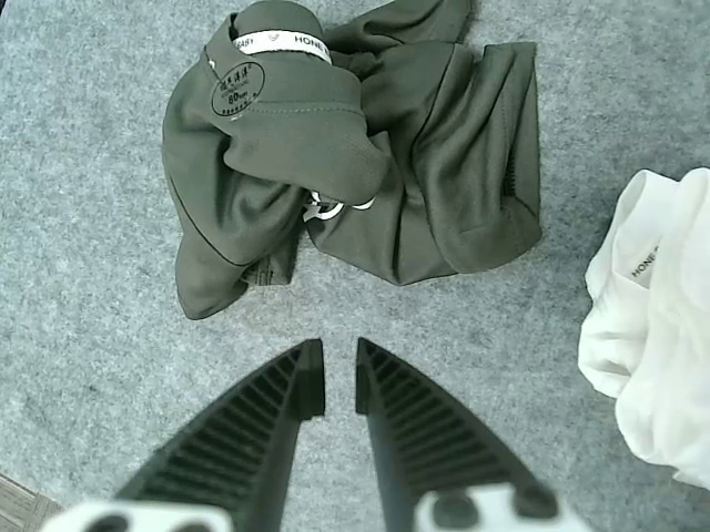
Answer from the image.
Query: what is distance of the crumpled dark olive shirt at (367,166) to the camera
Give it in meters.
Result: 0.184
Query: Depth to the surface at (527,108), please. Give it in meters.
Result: 0.217
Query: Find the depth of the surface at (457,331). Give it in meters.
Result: 0.231
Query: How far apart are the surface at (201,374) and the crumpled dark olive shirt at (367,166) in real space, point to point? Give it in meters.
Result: 0.134
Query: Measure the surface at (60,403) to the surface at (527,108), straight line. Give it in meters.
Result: 0.263
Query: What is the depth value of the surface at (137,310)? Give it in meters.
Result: 0.249
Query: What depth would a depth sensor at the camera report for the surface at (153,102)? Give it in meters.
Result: 0.240
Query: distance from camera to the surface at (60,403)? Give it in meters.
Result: 0.255
